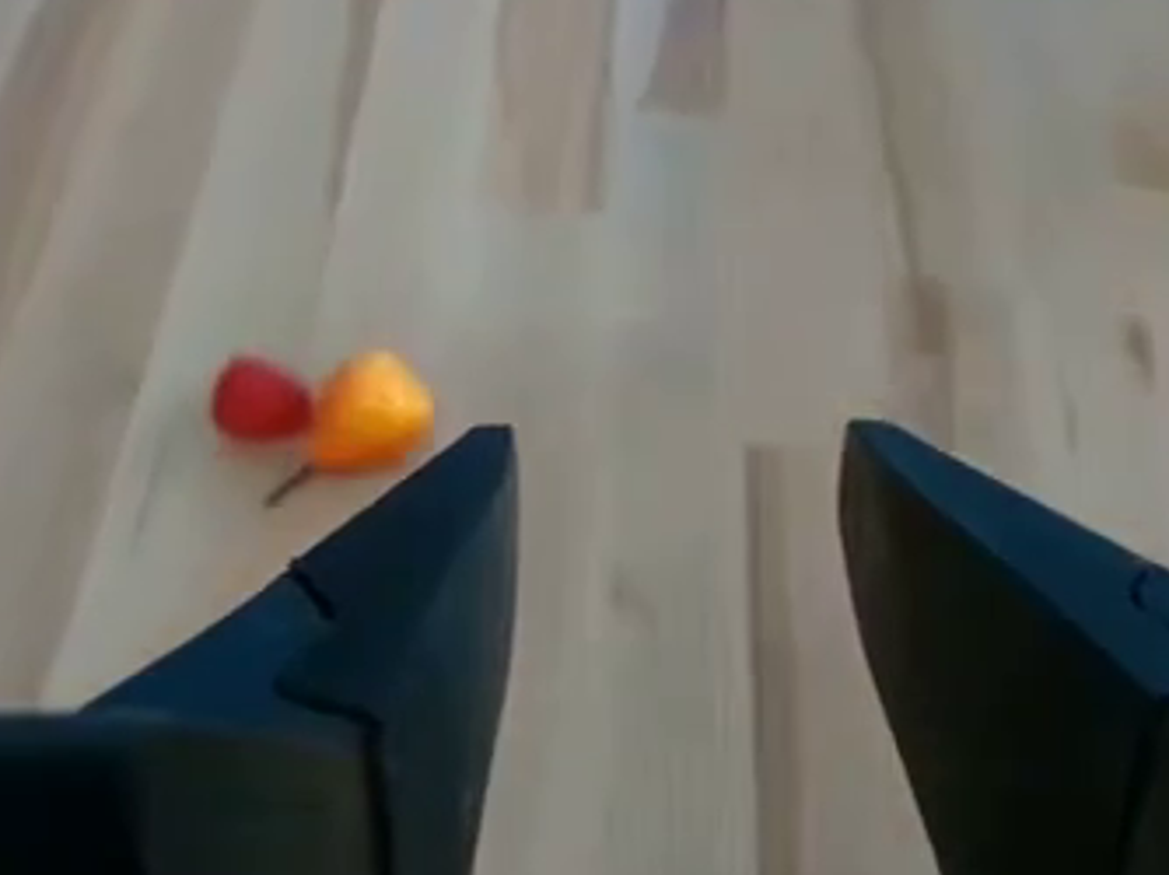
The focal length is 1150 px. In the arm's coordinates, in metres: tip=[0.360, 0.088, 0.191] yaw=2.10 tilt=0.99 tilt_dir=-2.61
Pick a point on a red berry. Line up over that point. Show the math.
Red berry: pixel (264, 404)
Going straight down, the gripper lands at: (642, 863)
Gap right in the image ≈ -0.101 m
Gap up in the image ≈ 0.110 m
Image right, in the arm's axes = (cos(yaw), sin(yaw)) = (cos(2.10), sin(2.10)) = (-0.505, 0.863)
Image up, in the arm's axes = (-sin(yaw), cos(yaw)) = (-0.863, -0.505)
Move = gap right * image right + gap up * image up = -0.101 * (-0.505, 0.863) + 0.110 * (-0.863, -0.505) = (-0.044, -0.143) m
Goal = tip + move = (0.360, 0.088) + (-0.044, -0.143) = (0.316, -0.055) m
Distance to move = sqrt((-0.044)^2 + (-0.143)^2) = 0.150 m
Lined up before the move (within 0.02 m)? 0.150 >= 0.02, so no
